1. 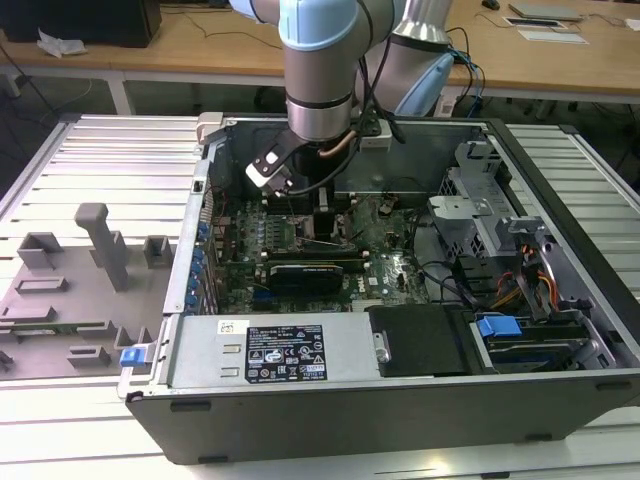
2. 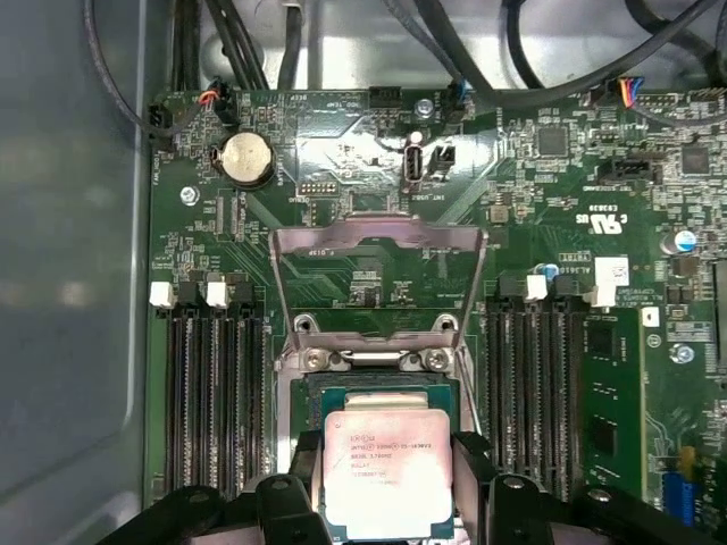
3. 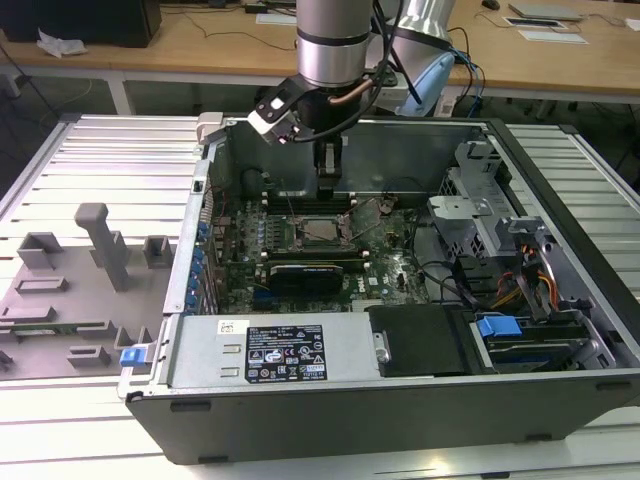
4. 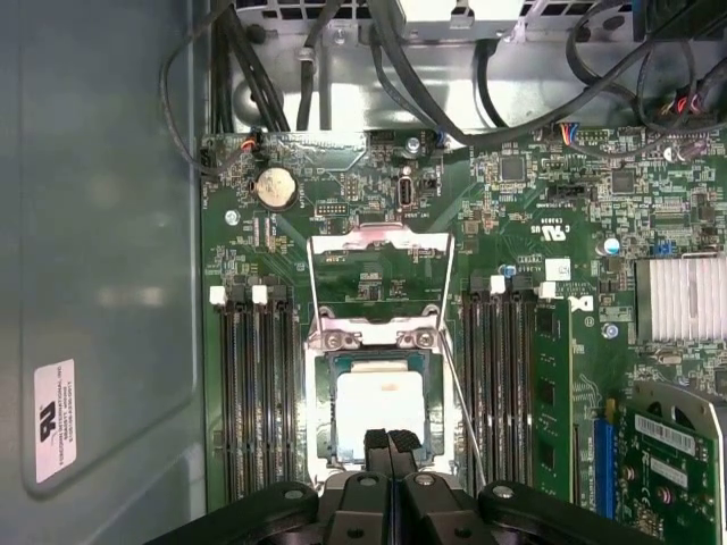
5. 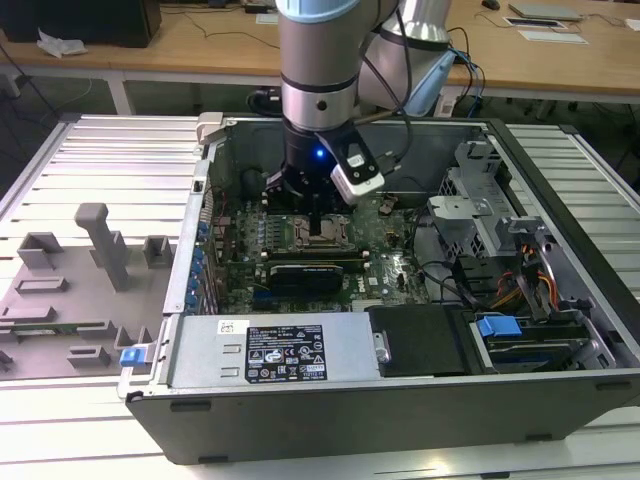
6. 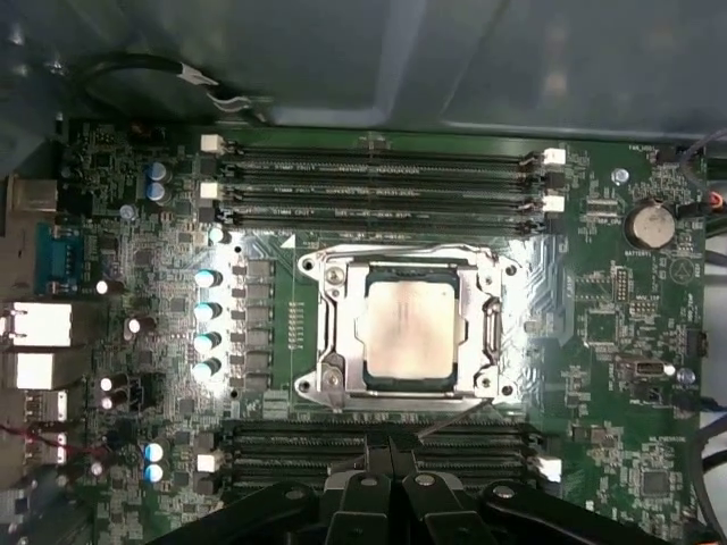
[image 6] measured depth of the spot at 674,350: 214 millimeters
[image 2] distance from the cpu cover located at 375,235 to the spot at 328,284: 27 millimeters
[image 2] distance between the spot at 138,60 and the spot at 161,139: 31 millimeters
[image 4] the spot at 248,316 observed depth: 229 millimeters
